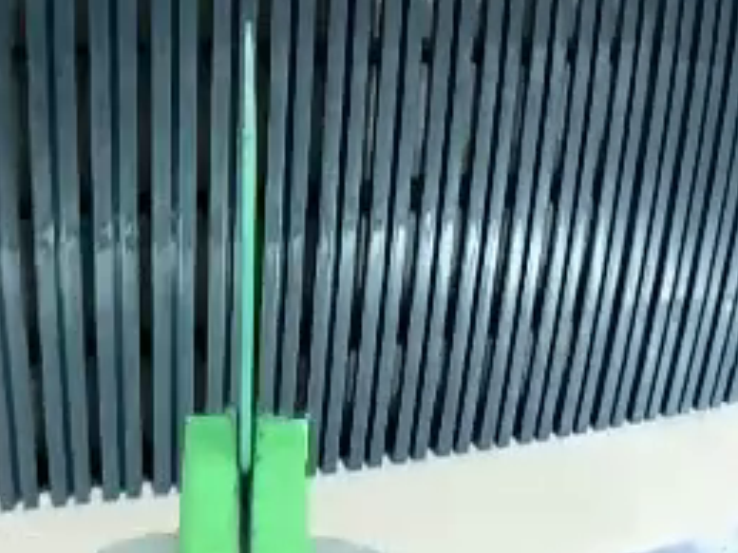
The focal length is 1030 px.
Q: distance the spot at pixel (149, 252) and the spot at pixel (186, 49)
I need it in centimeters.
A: 5.7 cm
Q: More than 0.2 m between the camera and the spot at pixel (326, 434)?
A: yep
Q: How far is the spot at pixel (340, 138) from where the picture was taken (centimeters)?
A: 28.2 cm
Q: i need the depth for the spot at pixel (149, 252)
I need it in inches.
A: 10.8 in
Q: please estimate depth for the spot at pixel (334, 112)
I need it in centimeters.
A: 27.5 cm
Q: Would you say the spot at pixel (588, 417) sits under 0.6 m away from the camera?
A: yep
